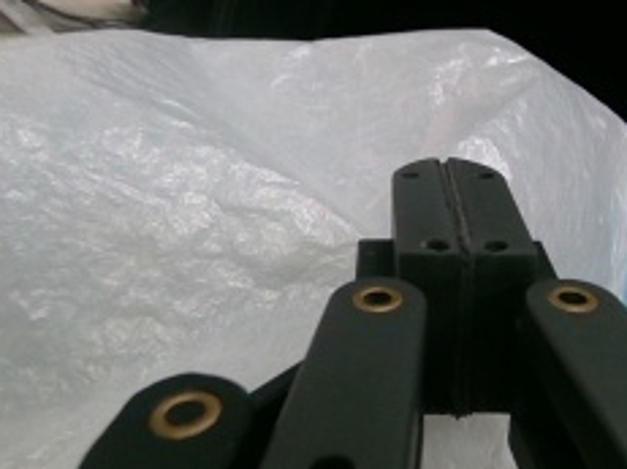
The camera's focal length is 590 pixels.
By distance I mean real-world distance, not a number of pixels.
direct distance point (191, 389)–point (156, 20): 2032 millimeters
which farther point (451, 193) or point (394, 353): point (451, 193)
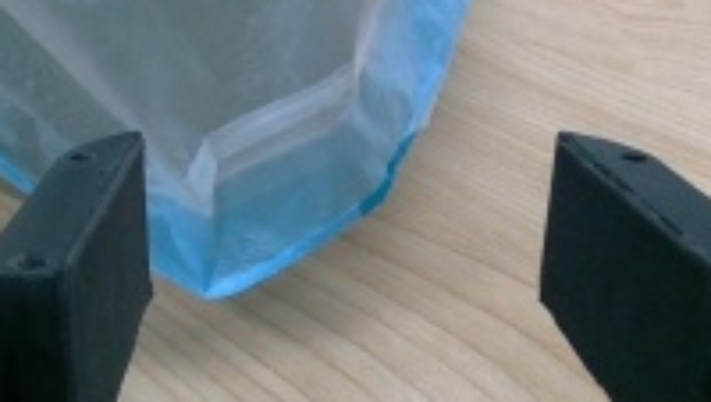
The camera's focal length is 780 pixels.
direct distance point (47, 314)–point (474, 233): 165 millimeters
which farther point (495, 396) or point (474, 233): point (474, 233)
